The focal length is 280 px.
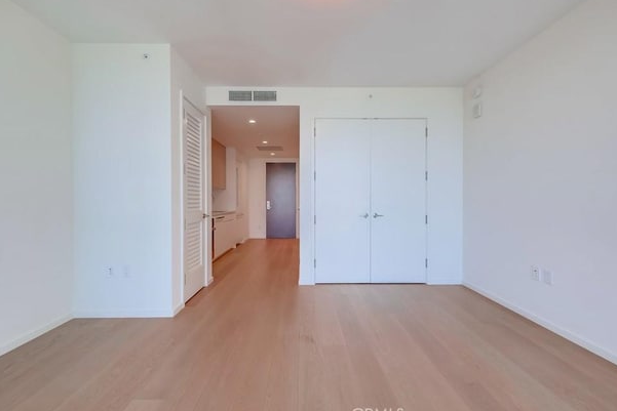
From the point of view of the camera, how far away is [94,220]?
2670mm

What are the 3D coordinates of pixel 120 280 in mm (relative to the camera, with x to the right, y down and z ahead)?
(-1793, 713, 2706)

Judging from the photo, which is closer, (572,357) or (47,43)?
(572,357)

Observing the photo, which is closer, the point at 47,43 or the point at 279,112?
the point at 47,43

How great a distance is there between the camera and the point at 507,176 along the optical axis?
2924 mm

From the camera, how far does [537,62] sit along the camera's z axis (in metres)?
2.54

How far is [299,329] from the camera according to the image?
2.45 m

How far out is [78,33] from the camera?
97.4 inches

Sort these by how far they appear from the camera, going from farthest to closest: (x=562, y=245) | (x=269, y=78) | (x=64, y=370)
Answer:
(x=269, y=78)
(x=562, y=245)
(x=64, y=370)

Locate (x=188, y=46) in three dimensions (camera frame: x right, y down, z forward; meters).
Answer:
(-1.14, -1.51, 2.69)

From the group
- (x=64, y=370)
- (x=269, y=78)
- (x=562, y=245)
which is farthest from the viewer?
(x=269, y=78)

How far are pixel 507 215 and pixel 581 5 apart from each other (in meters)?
1.79

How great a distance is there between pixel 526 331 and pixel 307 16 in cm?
314

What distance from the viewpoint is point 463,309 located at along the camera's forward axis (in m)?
2.92

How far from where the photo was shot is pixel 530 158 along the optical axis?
104 inches

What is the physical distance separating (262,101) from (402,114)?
185cm

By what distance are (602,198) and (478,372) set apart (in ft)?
4.90

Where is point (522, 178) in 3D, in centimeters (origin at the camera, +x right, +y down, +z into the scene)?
(205, -26, 273)

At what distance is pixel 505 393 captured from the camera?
163 centimetres

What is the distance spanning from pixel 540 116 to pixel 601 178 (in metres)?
0.80

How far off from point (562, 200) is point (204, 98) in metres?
3.86

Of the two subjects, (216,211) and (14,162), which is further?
(216,211)

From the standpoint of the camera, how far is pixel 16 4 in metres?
2.10
